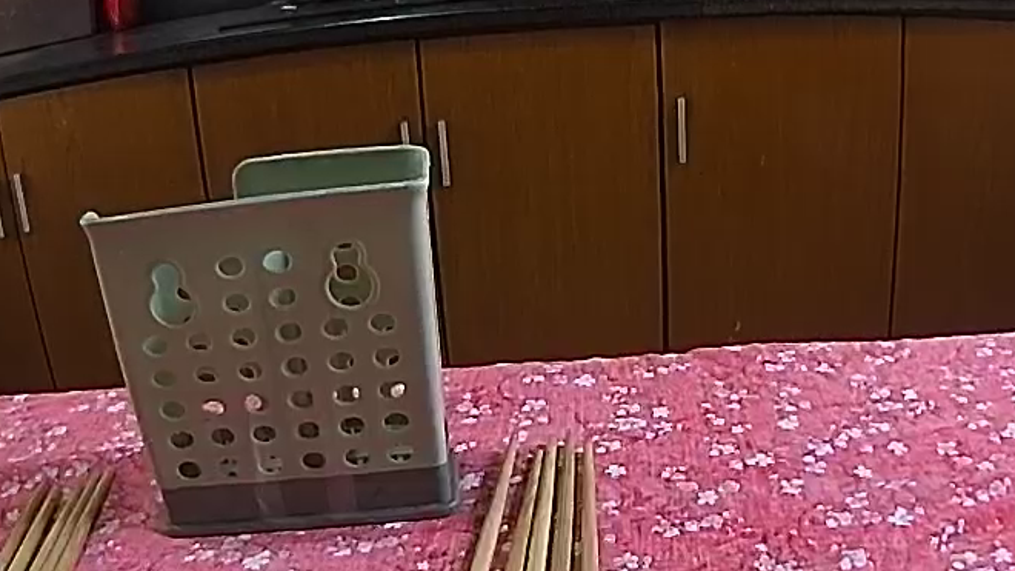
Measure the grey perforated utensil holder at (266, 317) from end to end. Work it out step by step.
Real span ≈ 15.7 cm
Edges: (252, 159), (286, 527)
Span in the image = sqrt((286 - 252)^2 + (527 - 159)^2) = 370 px
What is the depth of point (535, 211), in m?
1.55
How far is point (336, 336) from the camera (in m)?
0.35
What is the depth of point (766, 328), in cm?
167.0
